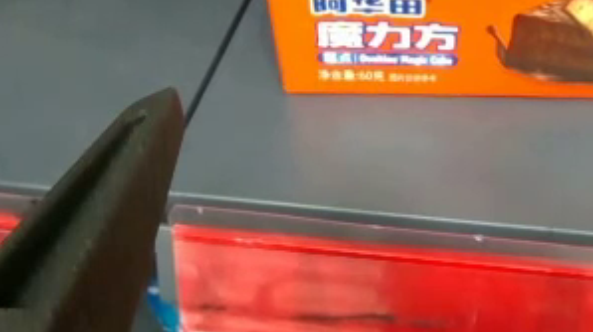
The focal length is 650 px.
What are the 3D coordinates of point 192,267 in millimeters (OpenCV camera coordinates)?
(-37, 37, 248)

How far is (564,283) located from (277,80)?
146 mm

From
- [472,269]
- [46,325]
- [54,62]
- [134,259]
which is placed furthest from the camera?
[54,62]

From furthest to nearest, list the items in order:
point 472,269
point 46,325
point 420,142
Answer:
point 420,142
point 472,269
point 46,325

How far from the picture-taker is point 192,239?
0.24m

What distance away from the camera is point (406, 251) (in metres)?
0.23

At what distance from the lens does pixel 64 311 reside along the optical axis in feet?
0.27

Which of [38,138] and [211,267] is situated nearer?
[211,267]

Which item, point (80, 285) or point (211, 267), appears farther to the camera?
point (211, 267)

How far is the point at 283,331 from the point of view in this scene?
24.6cm

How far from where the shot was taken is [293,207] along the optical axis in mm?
237

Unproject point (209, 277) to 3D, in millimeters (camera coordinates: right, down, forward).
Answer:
(-30, 40, 247)

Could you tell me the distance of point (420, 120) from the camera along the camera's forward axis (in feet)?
0.86

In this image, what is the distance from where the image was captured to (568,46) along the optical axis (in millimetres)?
241

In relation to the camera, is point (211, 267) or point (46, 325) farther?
point (211, 267)

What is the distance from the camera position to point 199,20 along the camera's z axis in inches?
12.70

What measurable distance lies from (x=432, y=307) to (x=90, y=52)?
0.20 meters

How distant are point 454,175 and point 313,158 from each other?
0.179 ft

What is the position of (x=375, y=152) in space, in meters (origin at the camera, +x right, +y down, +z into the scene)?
(0.031, -0.005, 0.251)

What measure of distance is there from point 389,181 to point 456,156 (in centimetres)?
2.9

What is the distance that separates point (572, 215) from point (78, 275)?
0.18 m

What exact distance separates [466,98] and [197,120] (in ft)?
0.37

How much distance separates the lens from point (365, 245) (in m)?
0.23
